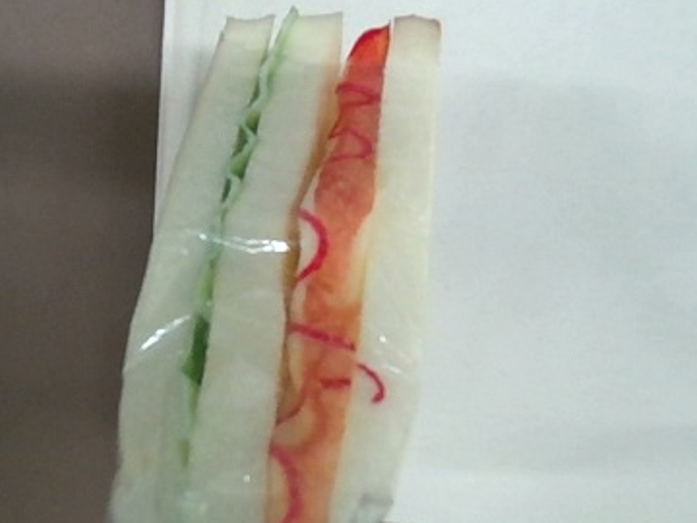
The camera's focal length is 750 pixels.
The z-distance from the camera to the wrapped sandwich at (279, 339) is 12 cm.
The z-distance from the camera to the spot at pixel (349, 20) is 26 cm.
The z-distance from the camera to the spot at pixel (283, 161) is 14 cm.
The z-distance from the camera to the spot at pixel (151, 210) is 28 cm.
